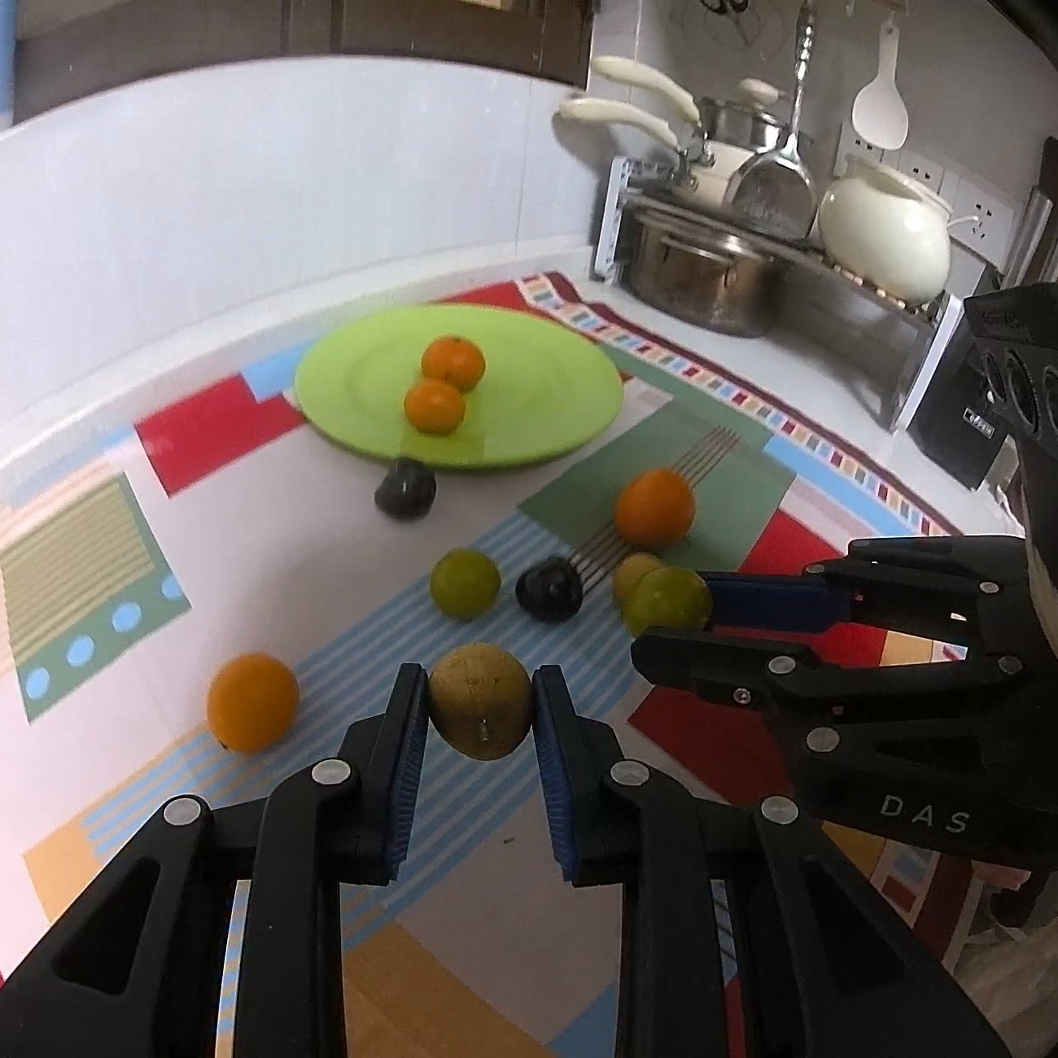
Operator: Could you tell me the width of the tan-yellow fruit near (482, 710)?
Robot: 0.9 inches
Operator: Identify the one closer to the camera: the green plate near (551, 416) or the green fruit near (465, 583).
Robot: the green fruit
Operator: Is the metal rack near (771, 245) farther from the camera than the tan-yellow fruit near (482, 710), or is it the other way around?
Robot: the metal rack
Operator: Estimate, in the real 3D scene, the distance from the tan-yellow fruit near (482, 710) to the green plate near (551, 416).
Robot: 9.0 inches
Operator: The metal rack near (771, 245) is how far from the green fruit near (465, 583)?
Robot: 17.9 inches
